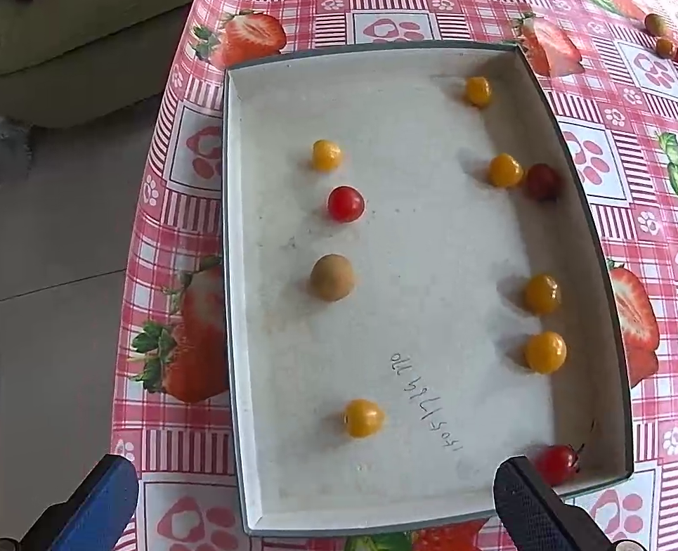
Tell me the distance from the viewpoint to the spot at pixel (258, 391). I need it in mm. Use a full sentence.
The spot at pixel (258, 391) is at a depth of 235 mm.
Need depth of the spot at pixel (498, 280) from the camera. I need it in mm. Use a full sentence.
The image puts the spot at pixel (498, 280) at a depth of 246 mm.
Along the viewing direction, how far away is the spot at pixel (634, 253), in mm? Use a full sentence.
The spot at pixel (634, 253) has a depth from the camera of 250 mm.
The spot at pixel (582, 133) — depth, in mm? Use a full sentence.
From the look of it, the spot at pixel (582, 133) is 281 mm from the camera.
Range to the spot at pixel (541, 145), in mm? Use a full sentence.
From the lens, the spot at pixel (541, 145) is about 264 mm away.
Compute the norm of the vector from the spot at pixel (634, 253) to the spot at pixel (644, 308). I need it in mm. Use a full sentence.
The spot at pixel (634, 253) and the spot at pixel (644, 308) sit about 39 mm from each other.
